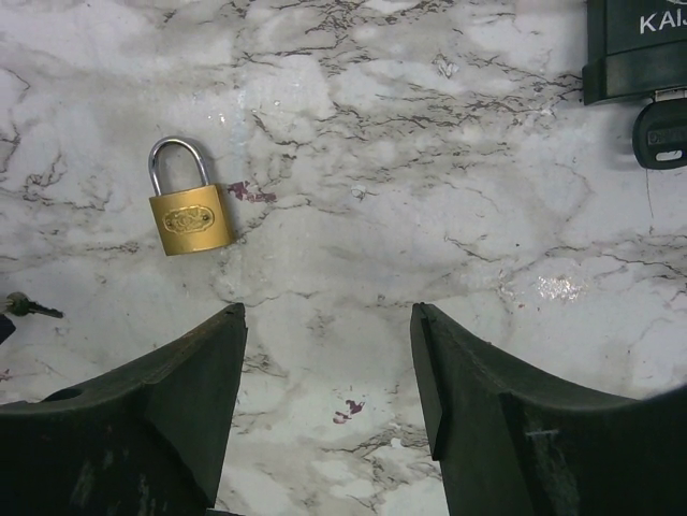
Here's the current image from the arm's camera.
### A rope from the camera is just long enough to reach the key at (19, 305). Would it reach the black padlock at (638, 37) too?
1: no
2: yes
2

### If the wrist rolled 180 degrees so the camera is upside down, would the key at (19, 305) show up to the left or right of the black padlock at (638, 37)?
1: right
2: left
1

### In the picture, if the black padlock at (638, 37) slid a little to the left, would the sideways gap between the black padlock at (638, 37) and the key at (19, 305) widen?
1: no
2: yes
1

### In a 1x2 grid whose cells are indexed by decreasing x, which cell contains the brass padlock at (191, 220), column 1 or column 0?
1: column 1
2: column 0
1

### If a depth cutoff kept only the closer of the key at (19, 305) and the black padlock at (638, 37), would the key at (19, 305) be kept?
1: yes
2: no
2

